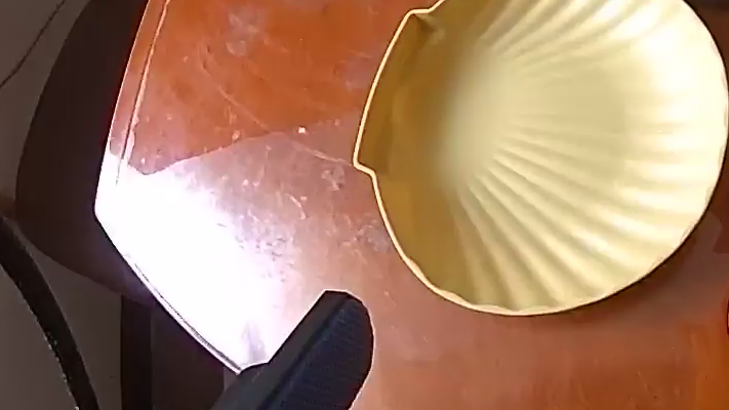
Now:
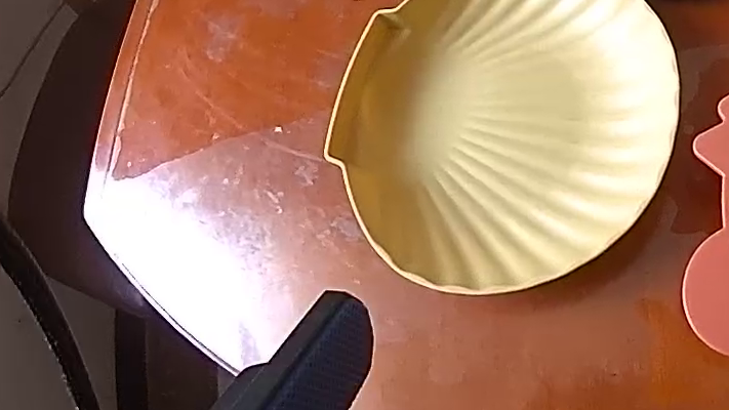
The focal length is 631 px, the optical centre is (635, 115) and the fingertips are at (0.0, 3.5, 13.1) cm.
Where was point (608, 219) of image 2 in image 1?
[653, 240]
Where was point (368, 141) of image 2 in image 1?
[400, 149]
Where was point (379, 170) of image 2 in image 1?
[412, 179]
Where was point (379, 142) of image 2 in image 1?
[412, 150]
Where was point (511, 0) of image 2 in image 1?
[551, 4]
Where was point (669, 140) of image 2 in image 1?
[717, 159]
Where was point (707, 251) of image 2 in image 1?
out of view
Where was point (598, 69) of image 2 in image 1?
[642, 79]
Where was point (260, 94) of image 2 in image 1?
[285, 93]
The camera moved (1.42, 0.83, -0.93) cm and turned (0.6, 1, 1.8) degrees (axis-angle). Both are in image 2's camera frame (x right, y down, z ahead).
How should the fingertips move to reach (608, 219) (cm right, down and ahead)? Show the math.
Same point in image 1: (653, 240)
Lens distortion: small
Without the rotation = (653, 240) rotated by (-0.6, -1, -1.8) degrees = (646, 246)
Disparity in x = 646 − 608 = 38 px
Pixels from centre = 646 − 635 = 11 px
Depth = (focal length × move right − pixels from centre × move ahead) ÷ disparity = (631 × 1.42 − 11 × (-0.93)) ÷ 38 = (896.02 − (-10.23)) ÷ 38 = 906.25 ÷ 38 = 23.8 cm
Right of the camera = (x − centre x) × depth ÷ focal length = (608 − 635) × 23.8 ÷ 631 = -1.0 cm
Down from the camera = (y − centre y) × depth ÷ focal length = (219 − 115) × 23.8 ÷ 631 = 3.9 cm
Offset = (right, down, depth) − fingertips = (-1.0, 3.9, 23.8) − (0.0, 3.5, 13.1) = (-1.0, 0.4, 10.7) cm
Is that point where the fingertips would close? no
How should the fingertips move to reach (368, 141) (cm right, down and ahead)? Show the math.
Same point in image 1: (400, 149)
Lens distortion: noticeable, but triangulation still works here
Without the rotation = (400, 149) rotated by (-0.6, -1, -1.8) degrees = (389, 163)
Disparity in y = 163 − 141 = 22 px
Pixels from centre = 163 − 115 = 48 px
Depth = (focal length × move down − pixels from centre × move ahead) ÷ disparity = (631 × 0.83 − 48 × (-0.93)) ÷ 22 = (523.73 − (-44.64)) ÷ 22 = 568.37 ÷ 22 = 25.8 cm
Right of the camera ≈ -11.7 cm
Down from the camera ≈ 1.1 cm
Offset = (right, down, depth) − fingertips = (-11.7, 1.1, 25.8) − (0.0, 3.5, 13.1) = (-11.7, -2.4, 12.7) cm
Is that point where the fingertips would close? no
